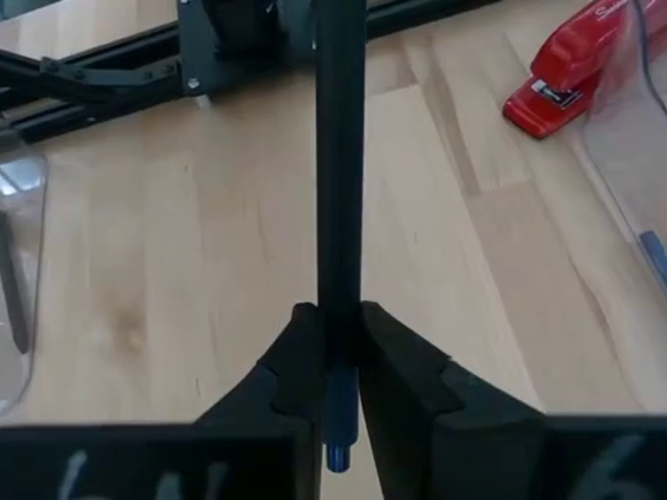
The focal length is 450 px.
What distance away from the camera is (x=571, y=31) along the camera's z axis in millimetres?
283

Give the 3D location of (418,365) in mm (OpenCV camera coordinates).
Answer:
(14, 19, 75)

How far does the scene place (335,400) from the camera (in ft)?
0.36

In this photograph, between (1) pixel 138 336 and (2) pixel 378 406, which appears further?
(1) pixel 138 336

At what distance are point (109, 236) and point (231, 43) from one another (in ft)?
0.60

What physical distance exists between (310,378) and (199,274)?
27.1cm

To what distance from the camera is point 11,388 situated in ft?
1.01

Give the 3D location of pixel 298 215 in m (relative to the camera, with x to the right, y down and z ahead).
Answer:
(-0.026, -0.025, 0.329)

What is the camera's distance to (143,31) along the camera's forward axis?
43.1 cm

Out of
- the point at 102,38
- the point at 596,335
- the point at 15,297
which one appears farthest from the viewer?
the point at 102,38

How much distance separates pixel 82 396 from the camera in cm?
30.1

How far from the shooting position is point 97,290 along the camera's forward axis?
1.086 feet

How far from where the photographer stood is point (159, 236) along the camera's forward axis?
1.118 ft

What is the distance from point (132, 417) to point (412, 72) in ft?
1.07

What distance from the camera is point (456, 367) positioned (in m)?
0.08

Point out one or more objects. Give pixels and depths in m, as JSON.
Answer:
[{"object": "short stub", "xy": [336, 452], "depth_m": 0.113}, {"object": "slim black pen", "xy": [336, 167], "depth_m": 0.097}]

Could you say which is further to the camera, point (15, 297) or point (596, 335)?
point (15, 297)
